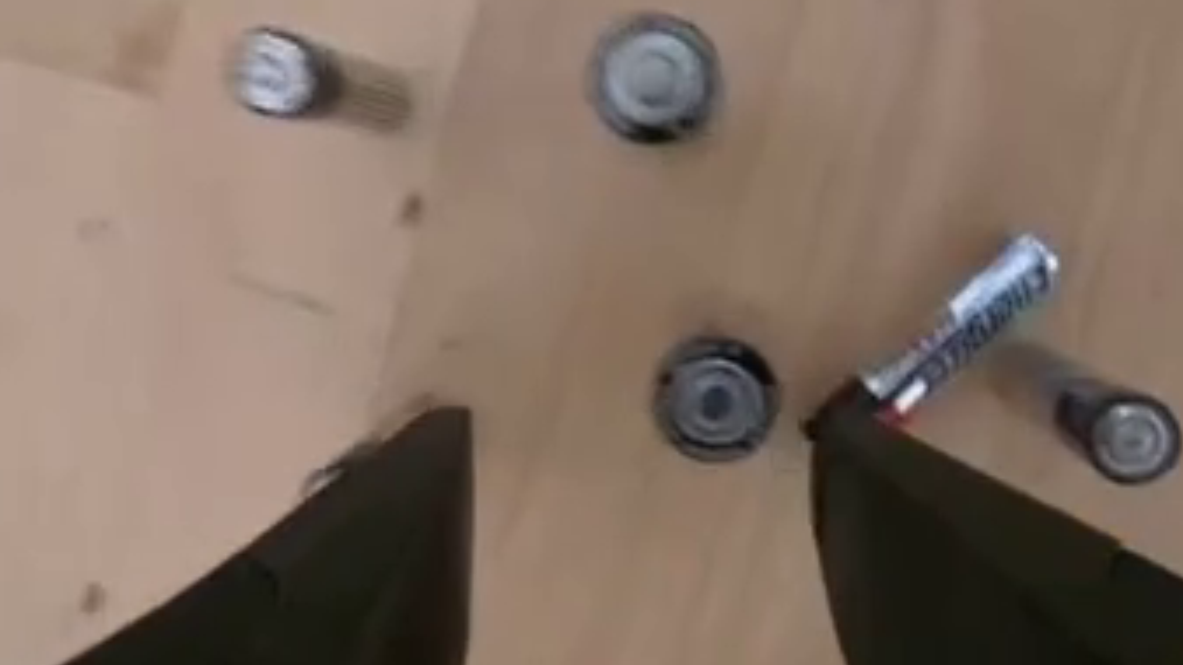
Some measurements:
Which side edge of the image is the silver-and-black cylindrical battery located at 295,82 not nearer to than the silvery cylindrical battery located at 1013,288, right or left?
Right
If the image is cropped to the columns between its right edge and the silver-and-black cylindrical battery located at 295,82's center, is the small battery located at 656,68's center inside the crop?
Yes
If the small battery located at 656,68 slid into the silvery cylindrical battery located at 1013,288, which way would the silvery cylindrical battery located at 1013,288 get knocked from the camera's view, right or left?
Right
